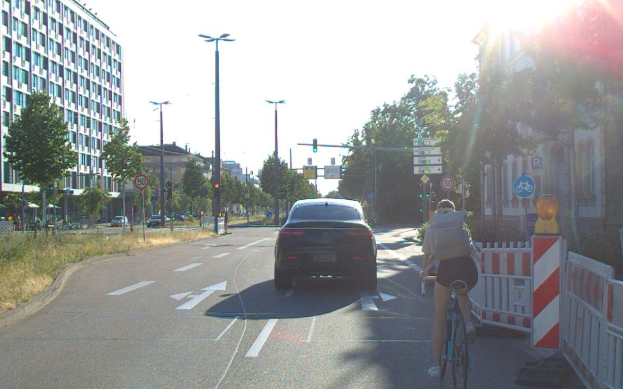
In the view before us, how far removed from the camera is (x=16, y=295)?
12820 mm

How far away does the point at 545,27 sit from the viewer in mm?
18460

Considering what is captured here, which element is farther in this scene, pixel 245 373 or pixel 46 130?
pixel 46 130

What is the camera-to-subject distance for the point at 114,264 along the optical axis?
22288 mm

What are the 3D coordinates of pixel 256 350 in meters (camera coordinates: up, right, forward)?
(-1.64, -0.61, 8.65)

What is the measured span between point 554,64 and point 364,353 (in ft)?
41.0

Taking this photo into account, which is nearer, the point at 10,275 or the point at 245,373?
the point at 245,373

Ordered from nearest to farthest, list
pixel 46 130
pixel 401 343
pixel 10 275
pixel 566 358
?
pixel 566 358 → pixel 401 343 → pixel 10 275 → pixel 46 130

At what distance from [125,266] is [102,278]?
347 centimetres

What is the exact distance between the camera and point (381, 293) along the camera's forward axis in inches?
576

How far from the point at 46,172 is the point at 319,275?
16.3m

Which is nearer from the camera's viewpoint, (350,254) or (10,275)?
(350,254)

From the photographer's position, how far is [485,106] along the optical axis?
2963 centimetres

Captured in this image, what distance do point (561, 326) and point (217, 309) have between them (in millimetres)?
6334

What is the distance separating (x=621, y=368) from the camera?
5.27 metres

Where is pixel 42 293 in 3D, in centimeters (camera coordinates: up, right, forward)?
(-159, -452, 1336)

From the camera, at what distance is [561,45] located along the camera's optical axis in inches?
717

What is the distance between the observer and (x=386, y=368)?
759 centimetres

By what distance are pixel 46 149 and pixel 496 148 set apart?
16.2 m

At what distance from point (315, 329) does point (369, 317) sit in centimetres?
133

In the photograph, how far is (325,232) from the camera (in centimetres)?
1420

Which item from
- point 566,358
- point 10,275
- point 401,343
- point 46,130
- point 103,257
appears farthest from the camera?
point 46,130

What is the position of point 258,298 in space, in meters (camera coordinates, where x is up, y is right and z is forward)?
(-1.75, -0.94, 13.81)
